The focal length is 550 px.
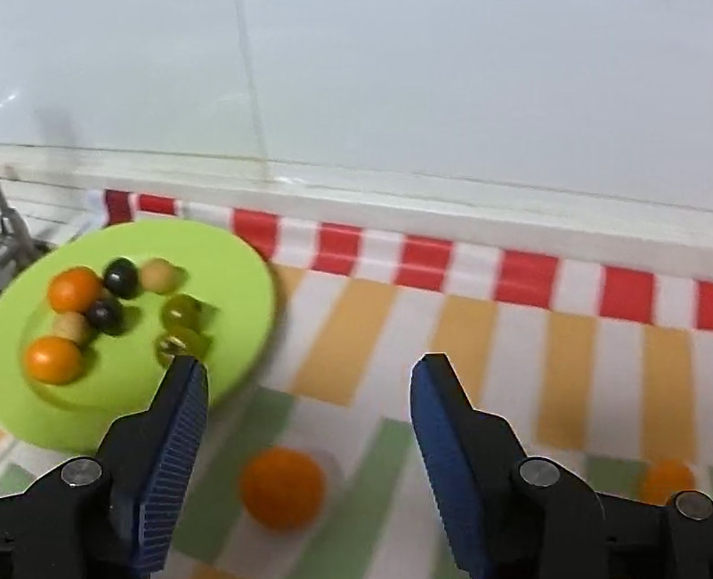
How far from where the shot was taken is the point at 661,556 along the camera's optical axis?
67 mm

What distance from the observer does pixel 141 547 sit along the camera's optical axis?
0.229 feet

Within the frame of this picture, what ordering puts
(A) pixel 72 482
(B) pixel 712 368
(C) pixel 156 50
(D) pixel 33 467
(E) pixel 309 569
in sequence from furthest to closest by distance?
1. (C) pixel 156 50
2. (B) pixel 712 368
3. (D) pixel 33 467
4. (E) pixel 309 569
5. (A) pixel 72 482

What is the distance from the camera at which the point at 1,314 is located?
34.8cm

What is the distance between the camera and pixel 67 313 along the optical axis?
0.336m

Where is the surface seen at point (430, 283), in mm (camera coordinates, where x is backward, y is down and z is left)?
(-384, -4, -52)

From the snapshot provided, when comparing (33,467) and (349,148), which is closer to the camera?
(33,467)

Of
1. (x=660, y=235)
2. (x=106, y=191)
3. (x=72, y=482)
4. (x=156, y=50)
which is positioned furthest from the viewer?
(x=106, y=191)

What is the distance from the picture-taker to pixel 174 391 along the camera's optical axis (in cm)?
10.2

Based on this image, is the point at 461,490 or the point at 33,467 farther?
the point at 33,467

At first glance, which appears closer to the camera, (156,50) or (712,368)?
(712,368)

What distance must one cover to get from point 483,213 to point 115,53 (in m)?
0.309

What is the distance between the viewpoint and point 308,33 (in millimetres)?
327

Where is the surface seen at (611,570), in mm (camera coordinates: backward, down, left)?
(-71, 45, -40)

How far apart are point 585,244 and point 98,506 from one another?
35.0 centimetres

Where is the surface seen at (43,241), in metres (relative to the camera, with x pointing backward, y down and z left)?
(-0.454, -0.039, 0.293)

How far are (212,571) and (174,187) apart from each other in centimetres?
30.8

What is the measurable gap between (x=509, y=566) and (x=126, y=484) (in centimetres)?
5.8

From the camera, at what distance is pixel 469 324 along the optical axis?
1.162ft

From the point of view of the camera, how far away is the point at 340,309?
0.372 m

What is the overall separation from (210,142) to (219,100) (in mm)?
40

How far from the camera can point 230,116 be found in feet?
1.274

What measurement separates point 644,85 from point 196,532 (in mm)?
357
